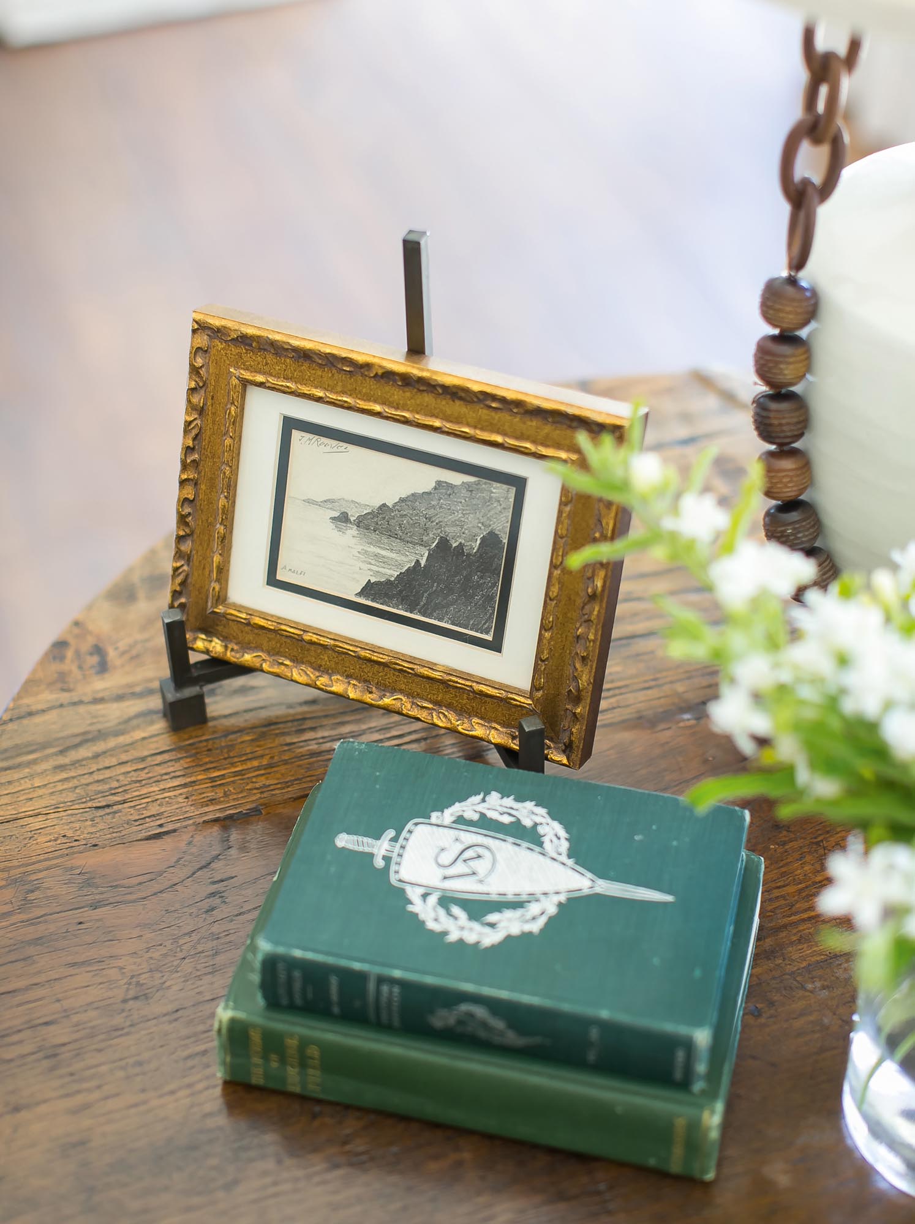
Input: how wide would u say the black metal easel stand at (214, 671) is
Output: Roughly 178 mm
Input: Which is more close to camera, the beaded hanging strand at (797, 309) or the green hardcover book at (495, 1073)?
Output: The green hardcover book
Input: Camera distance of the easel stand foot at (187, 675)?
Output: Roughly 897 mm
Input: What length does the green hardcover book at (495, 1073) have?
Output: Roughly 186 mm
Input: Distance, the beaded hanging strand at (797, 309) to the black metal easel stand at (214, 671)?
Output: Roughly 308 mm
